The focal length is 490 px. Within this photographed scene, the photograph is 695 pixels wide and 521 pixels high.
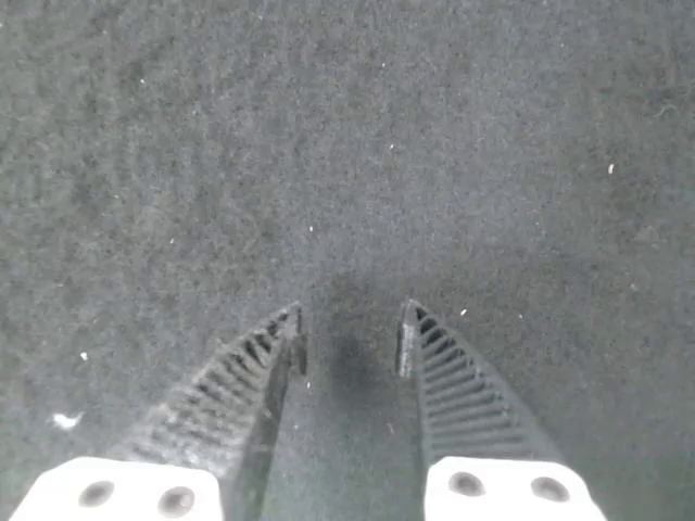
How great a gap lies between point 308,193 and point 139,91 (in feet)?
0.18

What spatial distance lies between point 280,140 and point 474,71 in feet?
0.19

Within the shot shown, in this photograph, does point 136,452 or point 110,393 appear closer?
point 136,452

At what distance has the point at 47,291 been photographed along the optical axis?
13.6cm

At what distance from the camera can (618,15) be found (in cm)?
13.8

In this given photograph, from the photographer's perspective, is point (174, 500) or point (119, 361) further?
point (119, 361)

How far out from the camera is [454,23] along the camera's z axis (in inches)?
5.48

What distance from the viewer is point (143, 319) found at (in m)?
0.14

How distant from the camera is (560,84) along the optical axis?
13.7cm

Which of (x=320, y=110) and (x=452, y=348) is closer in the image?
(x=452, y=348)

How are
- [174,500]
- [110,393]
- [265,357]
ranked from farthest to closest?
1. [110,393]
2. [265,357]
3. [174,500]

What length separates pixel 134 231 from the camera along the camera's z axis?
0.14 meters

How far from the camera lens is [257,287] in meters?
0.14

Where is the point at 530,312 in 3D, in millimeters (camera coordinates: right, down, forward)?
(51, 16, 133)

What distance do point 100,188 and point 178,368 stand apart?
54 millimetres

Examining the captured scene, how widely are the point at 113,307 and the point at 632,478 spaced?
14.6 cm

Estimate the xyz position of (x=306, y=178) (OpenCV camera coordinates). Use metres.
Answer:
(-0.010, -0.021, 0.137)

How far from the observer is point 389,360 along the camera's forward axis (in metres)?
0.13

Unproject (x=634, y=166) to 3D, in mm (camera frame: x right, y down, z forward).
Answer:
(80, -24, 135)

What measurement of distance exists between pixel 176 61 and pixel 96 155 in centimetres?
3.5

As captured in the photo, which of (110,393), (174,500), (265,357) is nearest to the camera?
(174,500)

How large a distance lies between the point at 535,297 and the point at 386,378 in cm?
4.6

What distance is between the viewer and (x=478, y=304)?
0.13 meters
